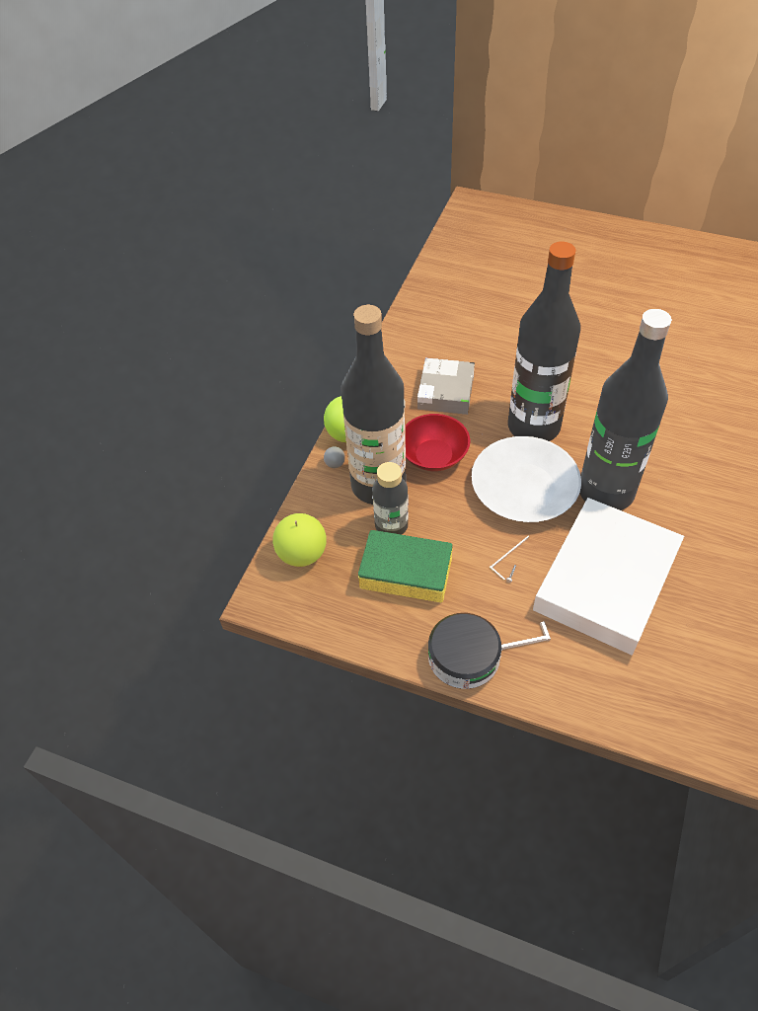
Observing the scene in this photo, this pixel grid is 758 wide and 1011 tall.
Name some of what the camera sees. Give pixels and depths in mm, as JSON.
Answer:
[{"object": "sponge", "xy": [406, 566], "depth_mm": 1052}, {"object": "box", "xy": [446, 386], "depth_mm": 1238}]

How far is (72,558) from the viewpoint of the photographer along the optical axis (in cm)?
225.6

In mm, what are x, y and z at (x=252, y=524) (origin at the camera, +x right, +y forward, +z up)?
(-342, 2297, -52)

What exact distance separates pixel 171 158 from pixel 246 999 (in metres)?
2.935

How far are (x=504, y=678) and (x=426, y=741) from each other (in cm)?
98.6

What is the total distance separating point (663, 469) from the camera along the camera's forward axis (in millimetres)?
1168

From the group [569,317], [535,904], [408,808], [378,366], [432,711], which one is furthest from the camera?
[432,711]

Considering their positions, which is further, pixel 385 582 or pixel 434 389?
pixel 434 389

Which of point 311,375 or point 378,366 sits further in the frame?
point 311,375

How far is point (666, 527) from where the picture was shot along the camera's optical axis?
3.646ft

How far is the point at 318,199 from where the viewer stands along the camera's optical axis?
3155mm

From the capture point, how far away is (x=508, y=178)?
1.523 metres

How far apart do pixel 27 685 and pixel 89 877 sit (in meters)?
0.494

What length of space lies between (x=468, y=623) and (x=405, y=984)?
1.355 feet

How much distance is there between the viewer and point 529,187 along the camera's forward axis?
59.91 inches

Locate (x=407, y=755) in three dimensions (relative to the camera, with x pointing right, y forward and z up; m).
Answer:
(0.063, 1.907, -0.559)

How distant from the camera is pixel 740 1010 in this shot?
5.236 feet

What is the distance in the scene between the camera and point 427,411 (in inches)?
49.13
